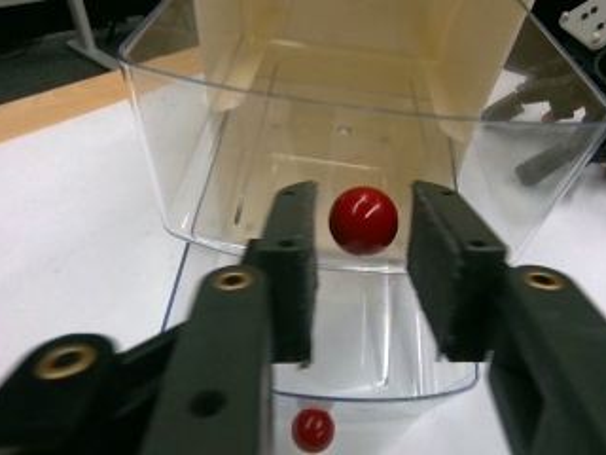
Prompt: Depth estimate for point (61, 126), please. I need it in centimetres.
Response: About 36.2 centimetres from the camera.

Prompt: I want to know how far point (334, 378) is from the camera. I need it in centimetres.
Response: 21.1 centimetres.

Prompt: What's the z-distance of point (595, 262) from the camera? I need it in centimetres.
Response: The depth is 28.5 centimetres.

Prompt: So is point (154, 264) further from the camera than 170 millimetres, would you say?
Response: Yes.

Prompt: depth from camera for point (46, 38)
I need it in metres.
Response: The camera is 2.030 metres from point (46, 38).

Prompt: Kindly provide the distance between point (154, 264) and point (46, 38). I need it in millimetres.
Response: About 2292 millimetres, straight-line.

